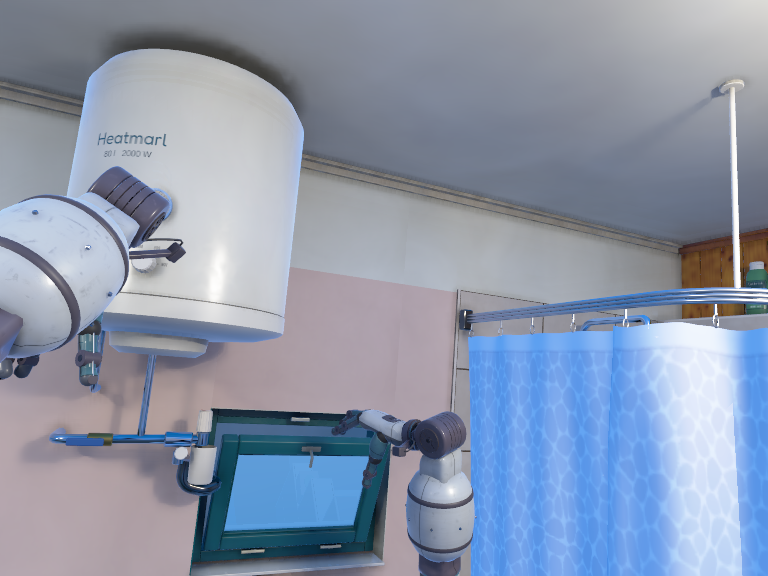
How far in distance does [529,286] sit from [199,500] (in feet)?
3.96

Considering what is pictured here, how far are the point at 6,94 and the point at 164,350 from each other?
79.1cm

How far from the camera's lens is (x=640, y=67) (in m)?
0.97

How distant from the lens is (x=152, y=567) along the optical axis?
1.25 meters

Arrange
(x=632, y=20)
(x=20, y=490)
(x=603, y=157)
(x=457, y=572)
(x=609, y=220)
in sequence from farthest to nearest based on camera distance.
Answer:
1. (x=609, y=220)
2. (x=603, y=157)
3. (x=20, y=490)
4. (x=457, y=572)
5. (x=632, y=20)

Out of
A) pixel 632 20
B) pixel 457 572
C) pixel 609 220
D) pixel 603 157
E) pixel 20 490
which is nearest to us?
pixel 632 20

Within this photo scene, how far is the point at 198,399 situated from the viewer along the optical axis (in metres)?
1.33

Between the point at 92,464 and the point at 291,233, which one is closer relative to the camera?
the point at 291,233

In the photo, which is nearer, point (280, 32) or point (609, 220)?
point (280, 32)

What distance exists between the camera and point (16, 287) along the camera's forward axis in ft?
1.55

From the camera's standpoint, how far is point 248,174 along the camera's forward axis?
3.204ft

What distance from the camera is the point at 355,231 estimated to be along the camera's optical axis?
1557mm

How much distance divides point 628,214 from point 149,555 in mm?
1740

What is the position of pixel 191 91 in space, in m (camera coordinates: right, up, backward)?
(-0.346, 0.353, -0.936)

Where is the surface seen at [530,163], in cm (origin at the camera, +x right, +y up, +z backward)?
(40.2, 34.2, -143.0)

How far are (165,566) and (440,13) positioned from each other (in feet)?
4.42

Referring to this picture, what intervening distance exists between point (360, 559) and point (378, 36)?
1336 millimetres

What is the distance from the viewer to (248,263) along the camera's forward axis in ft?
3.18

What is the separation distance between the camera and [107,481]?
4.031 ft

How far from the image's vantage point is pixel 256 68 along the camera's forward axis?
107.3 cm

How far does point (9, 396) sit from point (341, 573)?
93.8 centimetres

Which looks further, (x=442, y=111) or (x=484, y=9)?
(x=442, y=111)

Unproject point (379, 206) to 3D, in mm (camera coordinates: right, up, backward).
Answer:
(-14, 250, -1599)
